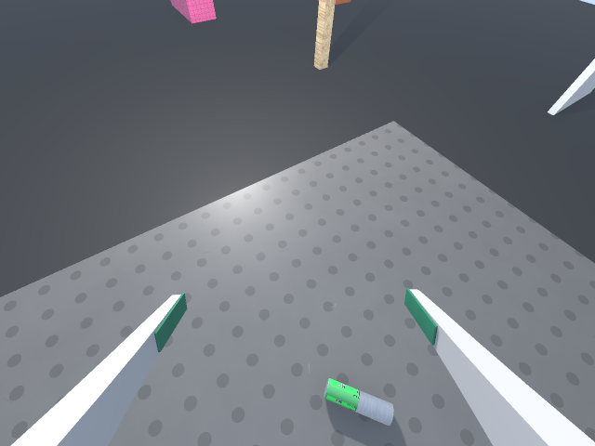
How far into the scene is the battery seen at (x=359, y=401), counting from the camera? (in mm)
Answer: ~194mm
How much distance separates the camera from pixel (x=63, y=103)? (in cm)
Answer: ~147.6cm
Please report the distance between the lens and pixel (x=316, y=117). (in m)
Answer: ~1.475m
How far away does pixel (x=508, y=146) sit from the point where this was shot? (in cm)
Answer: ~138.3cm
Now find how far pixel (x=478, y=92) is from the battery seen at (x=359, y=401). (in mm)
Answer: ~2090mm
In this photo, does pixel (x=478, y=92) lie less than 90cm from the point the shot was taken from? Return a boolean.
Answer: false
